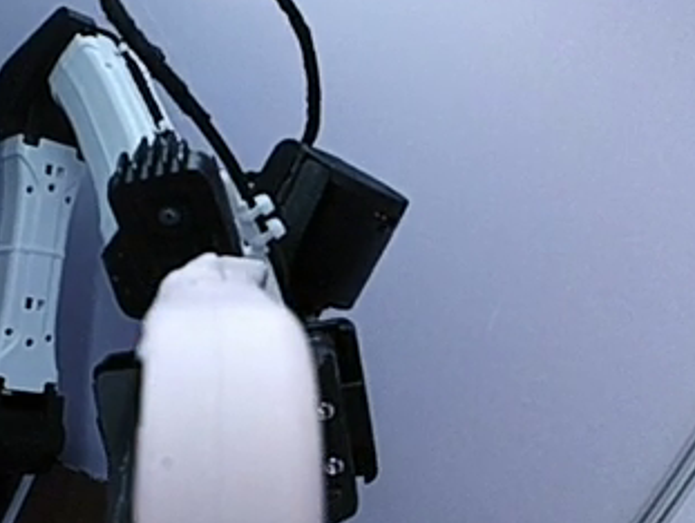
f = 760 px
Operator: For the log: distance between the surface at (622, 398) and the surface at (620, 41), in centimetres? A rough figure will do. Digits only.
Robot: 41
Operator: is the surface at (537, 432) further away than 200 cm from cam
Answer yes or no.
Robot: no
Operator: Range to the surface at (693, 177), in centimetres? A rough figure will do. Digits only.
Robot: 80
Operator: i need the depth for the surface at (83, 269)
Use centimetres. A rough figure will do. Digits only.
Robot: 71
